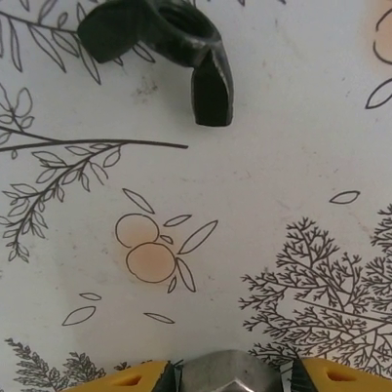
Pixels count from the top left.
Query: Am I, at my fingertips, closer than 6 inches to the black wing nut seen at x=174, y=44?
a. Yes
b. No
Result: a.
